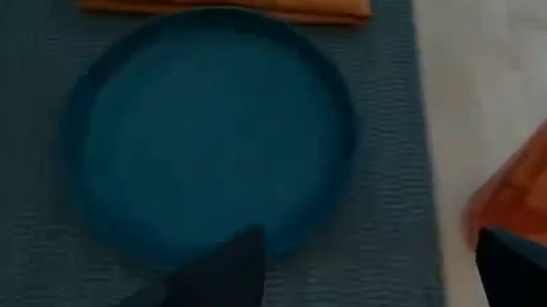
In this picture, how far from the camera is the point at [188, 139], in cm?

About 30.3 cm.

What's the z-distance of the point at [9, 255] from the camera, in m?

It's about 0.281 m away.

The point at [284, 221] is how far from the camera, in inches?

The point at [284, 221] sits about 10.8 in away.

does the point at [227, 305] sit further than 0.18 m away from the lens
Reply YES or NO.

NO

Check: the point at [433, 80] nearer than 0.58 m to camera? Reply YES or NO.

YES

